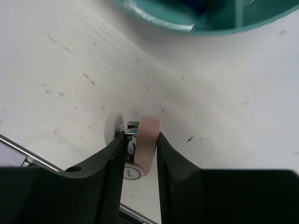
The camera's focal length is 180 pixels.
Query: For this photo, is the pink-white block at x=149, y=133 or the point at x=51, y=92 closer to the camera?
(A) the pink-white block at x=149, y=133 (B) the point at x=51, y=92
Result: (A) the pink-white block at x=149, y=133
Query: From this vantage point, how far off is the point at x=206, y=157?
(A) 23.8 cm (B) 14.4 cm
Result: (A) 23.8 cm
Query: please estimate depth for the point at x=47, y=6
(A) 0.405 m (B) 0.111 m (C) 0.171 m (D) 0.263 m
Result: (C) 0.171 m
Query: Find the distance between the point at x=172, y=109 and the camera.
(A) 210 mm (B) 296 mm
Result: (A) 210 mm
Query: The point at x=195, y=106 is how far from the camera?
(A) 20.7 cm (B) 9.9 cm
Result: (A) 20.7 cm
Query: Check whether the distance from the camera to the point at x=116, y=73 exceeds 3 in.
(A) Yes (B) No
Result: (A) Yes
